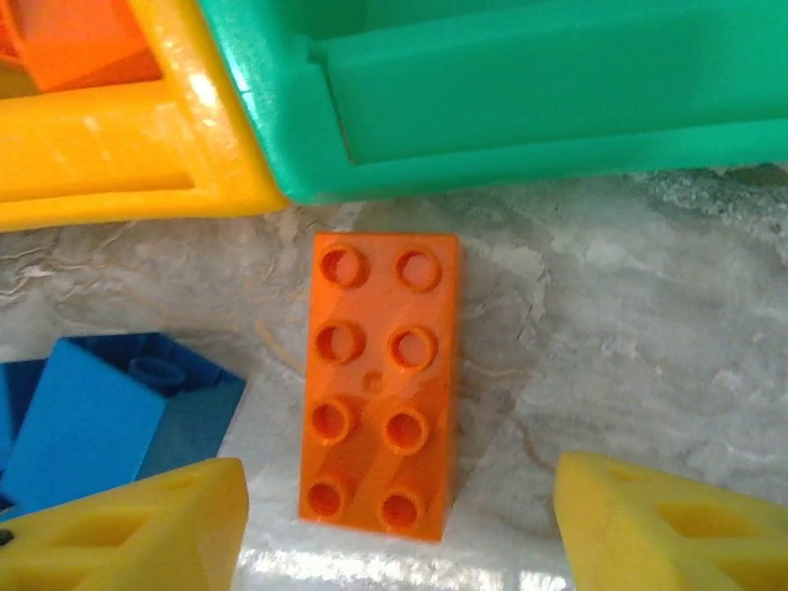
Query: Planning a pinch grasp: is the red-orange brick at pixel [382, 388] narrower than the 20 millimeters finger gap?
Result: No
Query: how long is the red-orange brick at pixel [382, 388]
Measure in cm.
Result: About 6.2 centimeters
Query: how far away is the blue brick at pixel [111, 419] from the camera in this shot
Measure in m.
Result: About 0.101 meters
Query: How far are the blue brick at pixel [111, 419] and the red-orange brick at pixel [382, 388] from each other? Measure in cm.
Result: About 5.8 centimeters
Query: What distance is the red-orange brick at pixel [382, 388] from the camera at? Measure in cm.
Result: About 9.9 centimeters
